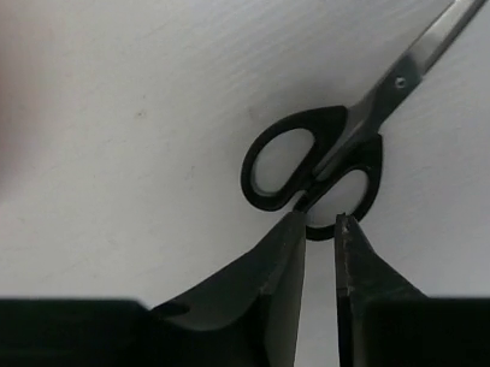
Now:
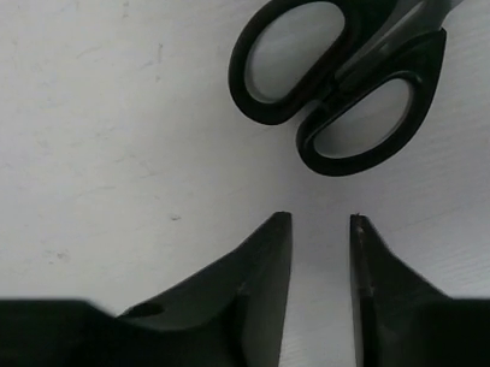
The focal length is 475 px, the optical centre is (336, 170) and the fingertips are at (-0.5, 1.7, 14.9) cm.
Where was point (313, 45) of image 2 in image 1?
[295, 154]
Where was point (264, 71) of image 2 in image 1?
[264, 176]
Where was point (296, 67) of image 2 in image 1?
[286, 171]
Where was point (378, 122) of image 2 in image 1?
[346, 199]
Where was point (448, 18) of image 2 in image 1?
[382, 127]
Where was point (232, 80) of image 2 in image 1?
[243, 184]
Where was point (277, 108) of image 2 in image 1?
[275, 199]
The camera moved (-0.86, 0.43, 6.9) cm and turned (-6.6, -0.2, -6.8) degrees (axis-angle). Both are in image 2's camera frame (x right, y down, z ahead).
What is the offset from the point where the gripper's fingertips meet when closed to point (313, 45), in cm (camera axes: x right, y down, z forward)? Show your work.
Match in image 1: (295, 154)
Lens distortion: small
Corrected for the turn = (295, 154) rotated by (6.6, 0.2, 6.8) degrees = (302, 94)
Parallax in y = 94 − 45 = 49 px
Pixels from centre = 94 − 170 = -76 px
Depth = (focal length × move down − pixels from centre × move ahead) ÷ parallax = (475 × 0.43 − (-76) × 6.9) ÷ 49 = (204.25 − (-524.4)) ÷ 49 = 728.65 ÷ 49 = 14.9 cm
Right of the camera = (x − centre x) × depth ÷ focal length = (313 − 336) × 14.9 ÷ 475 = -0.7 cm
Down from the camera = (y − centre y) × depth ÷ focal length = (45 − 170) × 14.9 ÷ 475 = -3.9 cm
Offset = (right, down, depth) − fingertips = (-0.7, -3.9, 14.9) − (-0.5, 1.7, 14.9) = (-0.2, -5.6, 0.0) cm
Would the fingertips close on that exact spot? no
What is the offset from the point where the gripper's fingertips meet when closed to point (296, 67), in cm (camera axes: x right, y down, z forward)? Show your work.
Match in image 1: (286, 171)
Lens distortion: small
Corrected for the turn = (286, 171) rotated by (6.6, 0.2, 6.8) degrees = (291, 110)
Parallax in y = 110 − 67 = 43 px
Pixels from centre = 110 − 170 = -60 px
Depth = (focal length × move down − pixels from centre × move ahead) ÷ parallax = (475 × 0.43 − (-60) × 6.9) ÷ 43 = (204.25 − (-414)) ÷ 43 = 618.25 ÷ 43 = 14.4 cm
Right of the camera = (x − centre x) × depth ÷ focal length = (296 − 336) × 14.4 ÷ 475 = -1.2 cm
Down from the camera = (y − centre y) × depth ÷ focal length = (67 − 170) × 14.4 ÷ 475 = -3.1 cm
Offset = (right, down, depth) − fingertips = (-1.2, -3.1, 14.4) − (-0.5, 1.7, 14.9) = (-0.7, -4.8, -0.5) cm
Would the fingertips close on that exact spot? no
